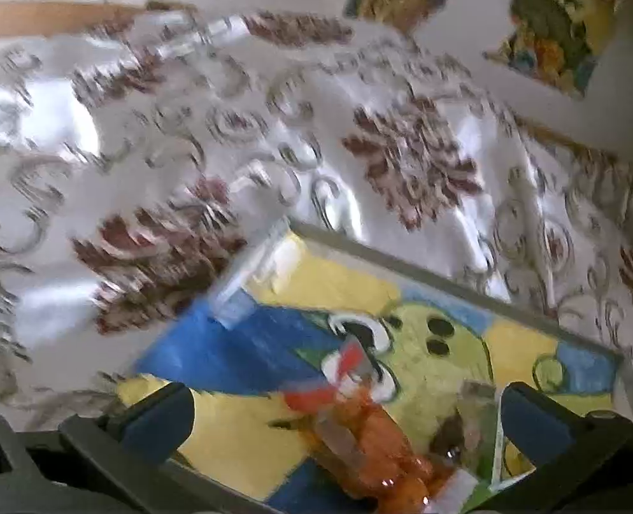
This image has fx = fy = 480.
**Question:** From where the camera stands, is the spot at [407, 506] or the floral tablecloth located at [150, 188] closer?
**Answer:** the spot at [407, 506]

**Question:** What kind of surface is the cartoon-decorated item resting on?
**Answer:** Shiny, pale fabric with a floral pattern

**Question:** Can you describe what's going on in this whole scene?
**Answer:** A gripper with dark jaws is reaching toward a shallow, tray-like object decorated with a green cartoon character on a blue and yellow background. A shiny orange item with clear and red parts lies on it. Around it is glossy, pale fabric with dark reddish floral motifs and scrolls, and colorful pictures are partly visible at the top.

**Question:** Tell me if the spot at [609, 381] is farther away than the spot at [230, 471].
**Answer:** yep

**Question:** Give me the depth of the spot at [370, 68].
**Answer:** 596 mm

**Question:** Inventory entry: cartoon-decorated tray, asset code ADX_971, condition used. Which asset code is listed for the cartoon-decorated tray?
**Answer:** ADX_971

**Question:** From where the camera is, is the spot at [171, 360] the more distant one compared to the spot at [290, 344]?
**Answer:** nope

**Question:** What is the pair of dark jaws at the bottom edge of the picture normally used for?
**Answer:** They are normally used for gripping and picking up objects.

